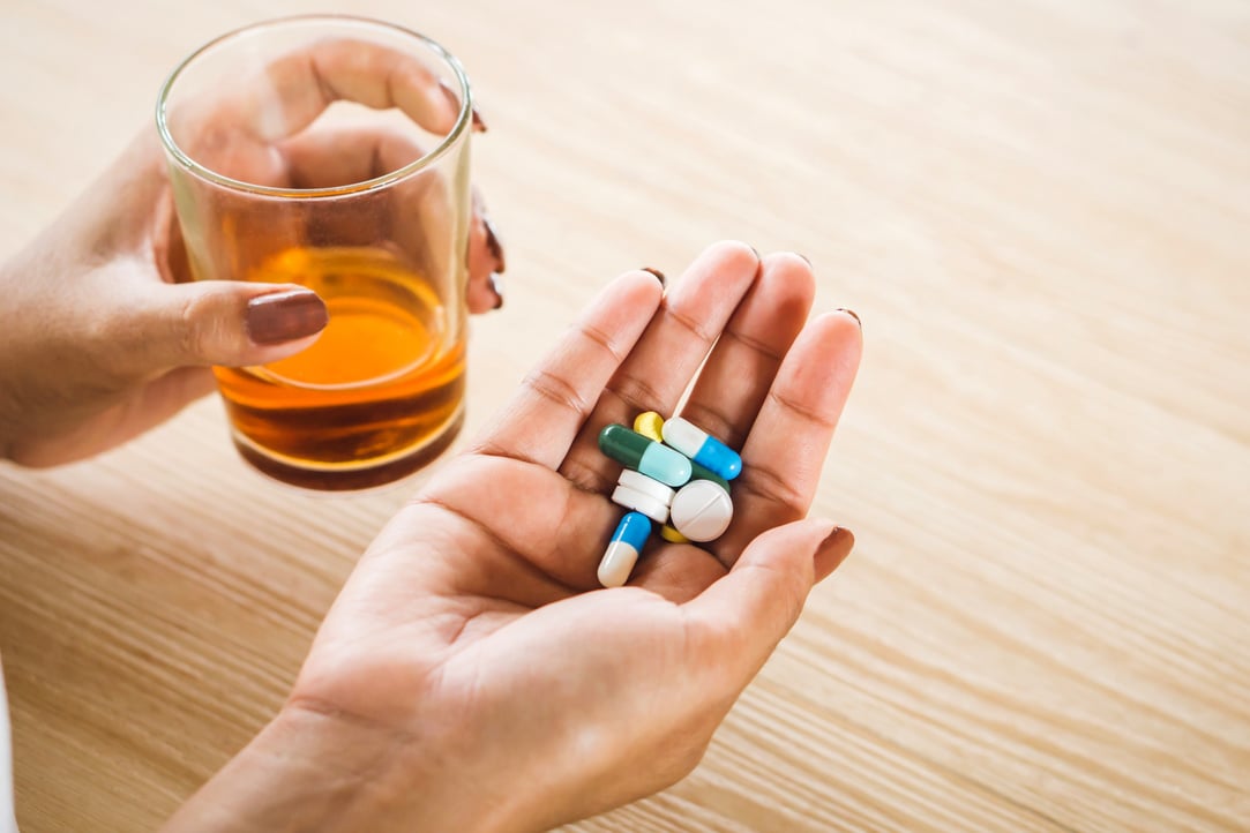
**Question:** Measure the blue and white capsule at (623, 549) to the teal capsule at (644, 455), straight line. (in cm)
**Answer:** 2.4 centimeters

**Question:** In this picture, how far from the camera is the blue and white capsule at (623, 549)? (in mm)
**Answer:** 371 millimeters

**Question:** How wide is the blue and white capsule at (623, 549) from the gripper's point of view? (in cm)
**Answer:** 0.7 centimeters

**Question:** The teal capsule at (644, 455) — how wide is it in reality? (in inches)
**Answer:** 0.3 inches

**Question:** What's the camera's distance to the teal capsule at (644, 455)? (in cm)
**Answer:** 38.4 centimeters

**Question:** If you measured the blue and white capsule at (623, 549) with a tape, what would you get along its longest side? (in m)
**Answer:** 0.017 meters

